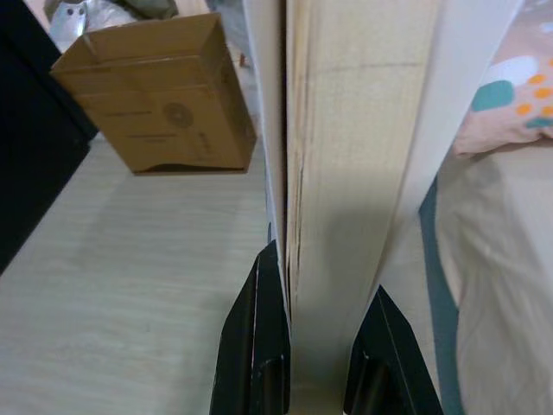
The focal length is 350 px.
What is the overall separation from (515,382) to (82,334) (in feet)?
3.05

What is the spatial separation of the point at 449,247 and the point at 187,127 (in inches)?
29.72

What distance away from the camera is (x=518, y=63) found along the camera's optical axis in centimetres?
46.2

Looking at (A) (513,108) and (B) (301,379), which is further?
(A) (513,108)

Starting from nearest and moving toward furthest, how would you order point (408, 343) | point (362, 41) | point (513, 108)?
1. point (362, 41)
2. point (408, 343)
3. point (513, 108)

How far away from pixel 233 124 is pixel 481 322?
2.650 ft

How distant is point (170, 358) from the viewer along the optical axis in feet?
2.71

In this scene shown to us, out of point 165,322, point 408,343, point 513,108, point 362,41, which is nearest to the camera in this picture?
point 362,41

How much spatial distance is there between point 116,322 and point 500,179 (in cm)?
89.7

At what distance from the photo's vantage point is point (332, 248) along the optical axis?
0.06 metres

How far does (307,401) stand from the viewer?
79mm

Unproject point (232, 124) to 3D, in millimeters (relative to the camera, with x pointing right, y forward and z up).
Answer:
(-131, 1033, 230)

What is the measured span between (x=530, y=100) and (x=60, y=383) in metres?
1.08

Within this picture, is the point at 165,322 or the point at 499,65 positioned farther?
the point at 165,322

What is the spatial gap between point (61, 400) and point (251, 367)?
1.00 meters

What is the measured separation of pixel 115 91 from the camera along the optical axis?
93.8 cm

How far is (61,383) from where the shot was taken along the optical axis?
843 mm

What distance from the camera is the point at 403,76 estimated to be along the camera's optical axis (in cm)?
4.8

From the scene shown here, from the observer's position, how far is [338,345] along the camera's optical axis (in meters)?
0.07

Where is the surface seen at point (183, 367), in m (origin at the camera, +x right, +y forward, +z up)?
(-0.213, 0.809, -0.374)

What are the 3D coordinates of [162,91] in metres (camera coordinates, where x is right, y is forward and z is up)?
(-0.296, 0.919, 0.290)

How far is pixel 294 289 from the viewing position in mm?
62

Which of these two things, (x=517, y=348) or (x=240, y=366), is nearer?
(x=240, y=366)
